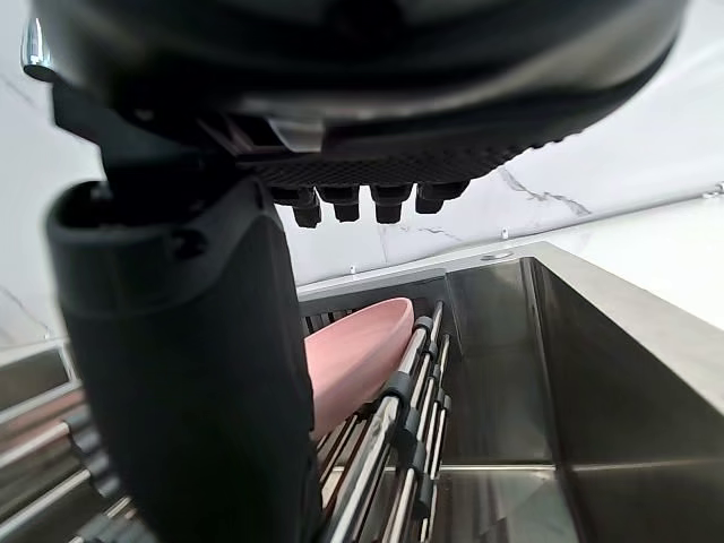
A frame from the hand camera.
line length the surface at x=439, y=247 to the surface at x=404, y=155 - 395 mm
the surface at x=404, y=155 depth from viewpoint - 66 mm
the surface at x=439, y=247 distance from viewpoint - 450 mm
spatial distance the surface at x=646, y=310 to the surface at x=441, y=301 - 194 mm
